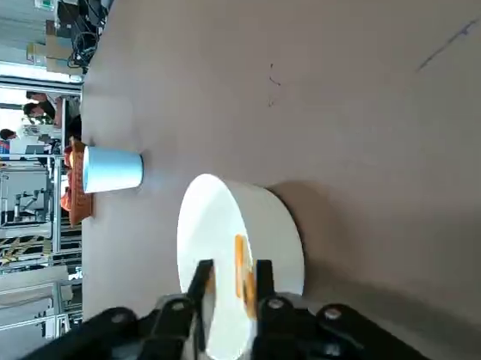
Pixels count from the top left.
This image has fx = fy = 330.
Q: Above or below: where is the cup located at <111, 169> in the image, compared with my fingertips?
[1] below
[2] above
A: [2]
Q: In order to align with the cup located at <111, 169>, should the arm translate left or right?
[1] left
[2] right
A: [1]
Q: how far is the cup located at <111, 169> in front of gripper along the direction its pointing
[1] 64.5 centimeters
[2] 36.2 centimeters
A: [2]
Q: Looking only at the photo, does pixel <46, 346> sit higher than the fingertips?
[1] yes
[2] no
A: [2]
